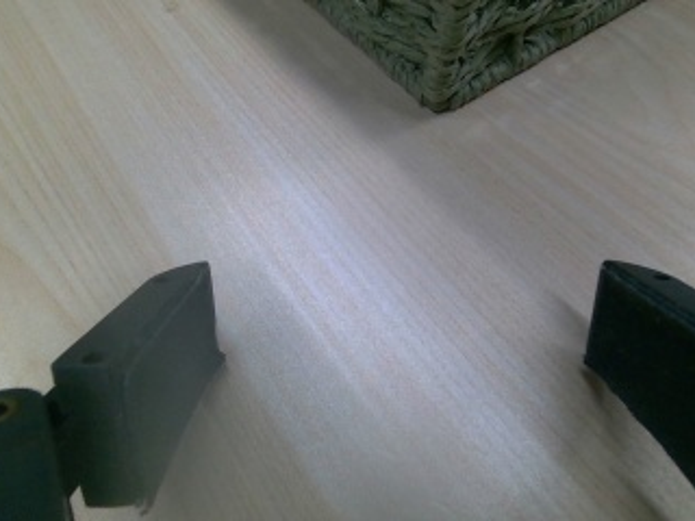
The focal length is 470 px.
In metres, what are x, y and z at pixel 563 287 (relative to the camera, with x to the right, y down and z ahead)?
(0.064, 0.008, 0.138)

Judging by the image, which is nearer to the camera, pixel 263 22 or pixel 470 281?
pixel 470 281

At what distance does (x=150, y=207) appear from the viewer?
6.19 inches

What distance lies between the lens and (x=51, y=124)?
179mm

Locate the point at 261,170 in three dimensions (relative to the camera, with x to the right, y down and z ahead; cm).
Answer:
(-2.9, -3.1, 16.4)

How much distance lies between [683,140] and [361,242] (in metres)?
0.121

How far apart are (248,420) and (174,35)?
6.49 inches

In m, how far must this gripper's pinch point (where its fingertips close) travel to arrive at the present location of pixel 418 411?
0.035

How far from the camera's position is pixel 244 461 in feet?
0.387

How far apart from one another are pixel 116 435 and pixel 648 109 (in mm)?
195

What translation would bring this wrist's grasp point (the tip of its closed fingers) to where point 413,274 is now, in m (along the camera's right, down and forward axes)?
(0.008, -0.002, 0.030)

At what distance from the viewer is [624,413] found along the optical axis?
108 millimetres

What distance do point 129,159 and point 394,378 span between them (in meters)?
0.120

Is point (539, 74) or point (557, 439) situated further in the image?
point (539, 74)

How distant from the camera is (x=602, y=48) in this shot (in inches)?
7.35

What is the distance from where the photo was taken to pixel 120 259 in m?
0.149

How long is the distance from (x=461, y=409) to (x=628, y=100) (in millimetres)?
134

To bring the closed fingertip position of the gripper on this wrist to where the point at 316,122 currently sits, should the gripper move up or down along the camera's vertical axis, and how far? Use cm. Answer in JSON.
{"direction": "up", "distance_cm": 5.7}

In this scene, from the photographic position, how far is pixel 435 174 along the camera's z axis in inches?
6.32

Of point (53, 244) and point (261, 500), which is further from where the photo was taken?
point (53, 244)

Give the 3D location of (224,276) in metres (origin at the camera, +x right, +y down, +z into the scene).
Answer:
(-0.037, 0.005, 0.144)

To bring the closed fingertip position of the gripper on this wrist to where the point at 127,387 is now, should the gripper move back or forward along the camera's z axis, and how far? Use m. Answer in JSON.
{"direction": "back", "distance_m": 0.053}

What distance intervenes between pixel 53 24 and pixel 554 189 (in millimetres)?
219

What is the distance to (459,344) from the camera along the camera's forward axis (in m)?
0.131

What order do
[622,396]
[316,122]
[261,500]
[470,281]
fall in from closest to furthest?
[622,396] → [261,500] → [470,281] → [316,122]

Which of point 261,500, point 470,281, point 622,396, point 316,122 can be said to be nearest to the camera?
point 622,396

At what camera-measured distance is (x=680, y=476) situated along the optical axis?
92 mm
